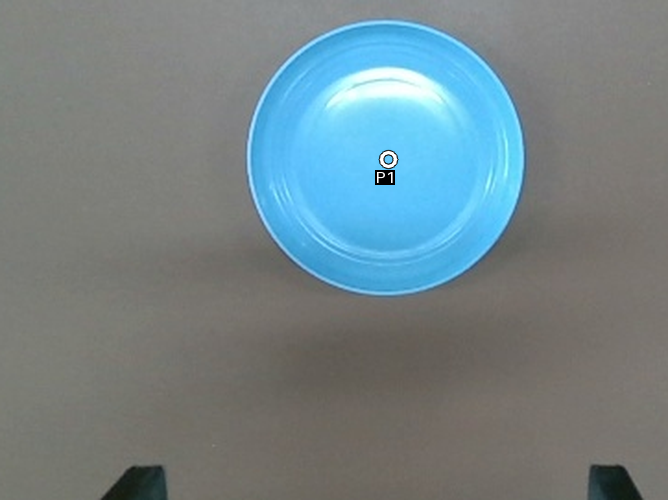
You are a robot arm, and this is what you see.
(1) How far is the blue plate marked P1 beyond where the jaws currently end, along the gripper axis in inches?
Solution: 14.7 inches ahead.
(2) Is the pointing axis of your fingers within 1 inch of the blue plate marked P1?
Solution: Nope
